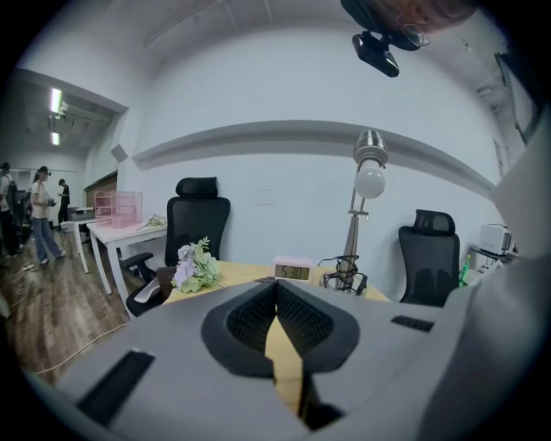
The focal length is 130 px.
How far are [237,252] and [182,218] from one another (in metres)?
0.49

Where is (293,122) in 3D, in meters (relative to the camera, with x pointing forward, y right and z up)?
(0.673, 0.105, 0.576)

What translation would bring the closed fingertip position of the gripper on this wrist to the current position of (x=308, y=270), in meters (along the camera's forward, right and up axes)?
(0.263, 0.092, -0.106)

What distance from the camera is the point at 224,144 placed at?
2.907 ft

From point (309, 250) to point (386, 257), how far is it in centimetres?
59.4

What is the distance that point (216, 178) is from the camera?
88.6 cm

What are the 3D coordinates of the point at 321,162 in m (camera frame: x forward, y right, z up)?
(0.787, 0.301, 0.370)

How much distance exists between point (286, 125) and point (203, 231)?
88.1cm

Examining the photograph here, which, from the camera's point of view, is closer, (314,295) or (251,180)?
(314,295)

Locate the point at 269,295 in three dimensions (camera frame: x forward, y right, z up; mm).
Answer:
(92, -5, -59)

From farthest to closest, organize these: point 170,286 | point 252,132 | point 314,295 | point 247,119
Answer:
point 252,132
point 247,119
point 170,286
point 314,295

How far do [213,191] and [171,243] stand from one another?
0.50m

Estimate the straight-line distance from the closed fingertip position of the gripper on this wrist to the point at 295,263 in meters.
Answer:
0.29

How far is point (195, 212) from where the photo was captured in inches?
33.28

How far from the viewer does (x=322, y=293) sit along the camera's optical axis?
0.08 metres

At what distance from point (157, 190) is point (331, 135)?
1.66 m

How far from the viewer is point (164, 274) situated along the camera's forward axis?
20.17 inches

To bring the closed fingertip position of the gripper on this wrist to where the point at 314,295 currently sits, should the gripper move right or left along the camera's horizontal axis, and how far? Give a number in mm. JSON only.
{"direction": "right", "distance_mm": 17}

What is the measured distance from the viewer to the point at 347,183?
77.2 cm

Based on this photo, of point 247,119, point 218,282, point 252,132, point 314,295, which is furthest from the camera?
point 252,132

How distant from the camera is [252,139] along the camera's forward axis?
0.84 m

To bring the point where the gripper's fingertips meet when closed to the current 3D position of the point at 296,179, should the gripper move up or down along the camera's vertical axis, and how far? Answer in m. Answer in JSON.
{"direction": "up", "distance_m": 0.311}

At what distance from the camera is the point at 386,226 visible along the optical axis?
2.459 feet

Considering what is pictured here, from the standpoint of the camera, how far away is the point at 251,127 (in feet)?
2.45

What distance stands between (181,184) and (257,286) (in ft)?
3.51

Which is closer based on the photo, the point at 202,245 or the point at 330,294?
the point at 330,294

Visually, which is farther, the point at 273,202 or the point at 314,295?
the point at 273,202
